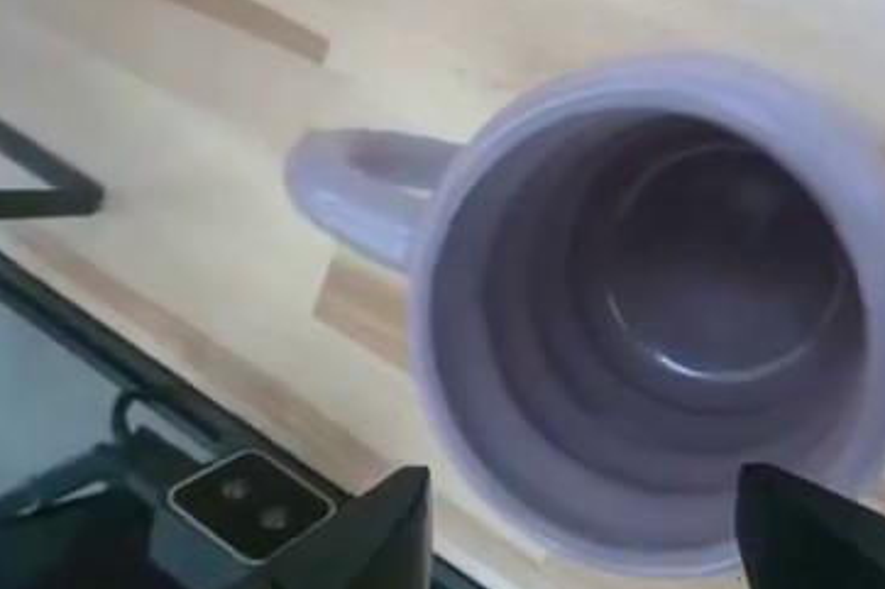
Input: If the end effector travels 5 centimeters straight along where it's pointed, does it stop short of the purple mug located at (666,301)? (yes/no)
Output: yes
Input: Left or right of the gripper: the purple mug located at (666,301)?
Output: It's right for the purple mug located at (666,301).
